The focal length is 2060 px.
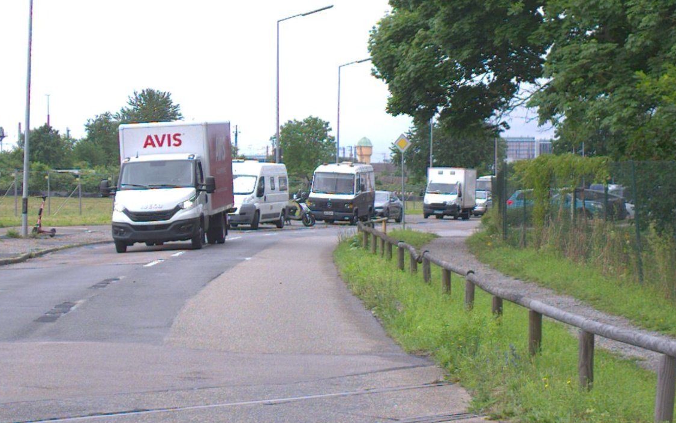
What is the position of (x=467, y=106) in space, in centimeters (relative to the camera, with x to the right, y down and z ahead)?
(319, -257, 5082)

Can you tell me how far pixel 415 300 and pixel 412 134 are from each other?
124 ft

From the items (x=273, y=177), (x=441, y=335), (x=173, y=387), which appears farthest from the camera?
(x=273, y=177)

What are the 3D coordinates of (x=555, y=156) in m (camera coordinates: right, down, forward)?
(3.69, -0.92, 35.12)

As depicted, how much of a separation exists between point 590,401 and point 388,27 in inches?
1520

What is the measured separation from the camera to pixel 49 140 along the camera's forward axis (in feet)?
190

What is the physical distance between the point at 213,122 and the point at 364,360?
31.5 meters

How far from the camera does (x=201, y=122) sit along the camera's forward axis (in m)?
48.8

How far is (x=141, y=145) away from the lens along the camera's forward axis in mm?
48754

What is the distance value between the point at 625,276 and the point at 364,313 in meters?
4.88

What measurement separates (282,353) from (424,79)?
31.5m

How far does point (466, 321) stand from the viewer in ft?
64.8

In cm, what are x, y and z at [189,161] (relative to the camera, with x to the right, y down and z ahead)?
(-354, -118, 4878)

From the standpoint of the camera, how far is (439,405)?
14202mm

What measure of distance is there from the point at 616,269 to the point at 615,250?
1028 mm

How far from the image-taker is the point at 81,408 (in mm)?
13889

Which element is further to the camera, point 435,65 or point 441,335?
point 435,65

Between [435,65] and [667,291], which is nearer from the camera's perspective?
[667,291]

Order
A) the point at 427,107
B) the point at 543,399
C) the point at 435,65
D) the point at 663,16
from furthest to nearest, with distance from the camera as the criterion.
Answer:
the point at 427,107 → the point at 435,65 → the point at 663,16 → the point at 543,399

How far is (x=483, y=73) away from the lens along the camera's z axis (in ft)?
159

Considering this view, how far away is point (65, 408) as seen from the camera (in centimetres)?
1372

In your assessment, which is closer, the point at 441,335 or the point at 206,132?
the point at 441,335

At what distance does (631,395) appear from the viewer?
13304 millimetres
